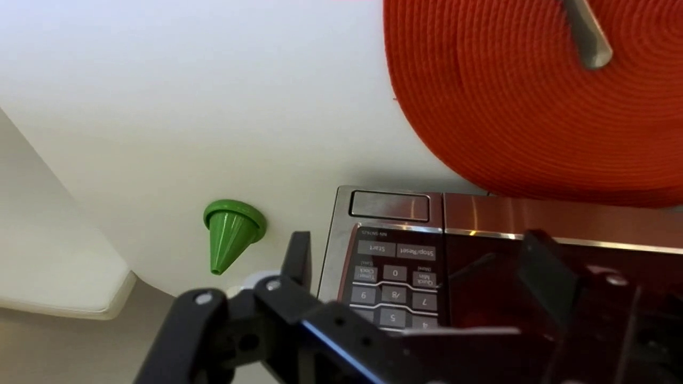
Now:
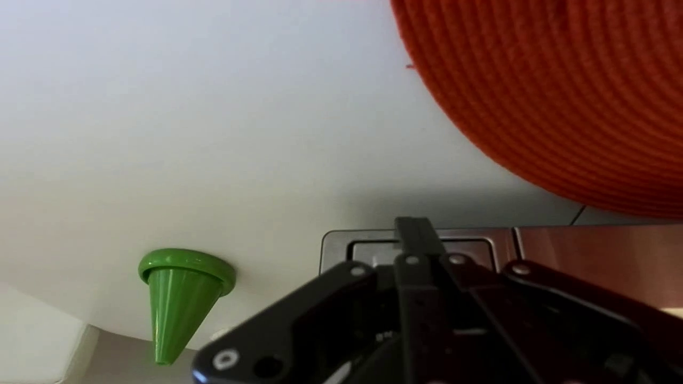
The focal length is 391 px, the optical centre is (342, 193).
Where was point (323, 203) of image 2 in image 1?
[337, 174]
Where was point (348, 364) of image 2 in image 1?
on the gripper
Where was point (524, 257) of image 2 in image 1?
[445, 207]
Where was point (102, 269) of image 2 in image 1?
[171, 214]
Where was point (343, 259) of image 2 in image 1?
[349, 199]
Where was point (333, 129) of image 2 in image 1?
[352, 127]
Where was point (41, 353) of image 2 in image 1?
[92, 286]
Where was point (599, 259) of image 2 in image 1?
[483, 212]
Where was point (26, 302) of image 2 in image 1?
[84, 247]
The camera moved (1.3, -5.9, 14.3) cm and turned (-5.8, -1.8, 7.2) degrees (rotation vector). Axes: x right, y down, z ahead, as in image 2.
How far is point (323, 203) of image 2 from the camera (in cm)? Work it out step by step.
Same point in image 1: (337, 174)
Lens distortion: small
With the camera's turn undone = (337, 174) rotated by (5.8, 1.8, -7.2) degrees = (344, 134)
Parallax in y = 134 - 203 = -69 px
Pixels from centre = 134 - 193 = -59 px
Depth = (focal length * move down - pixels from centre * move ahead) / parallax = (391 * (-5.9) - (-59) * 14.3) / (-69) = (-2306.9 - (-843.7)) / (-69) = -1463.2 / (-69) = 21.2 cm
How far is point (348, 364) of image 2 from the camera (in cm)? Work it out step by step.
Same point in image 1: it moves with the camera, so can't triangulate
Depth by eye: about 11.5 cm
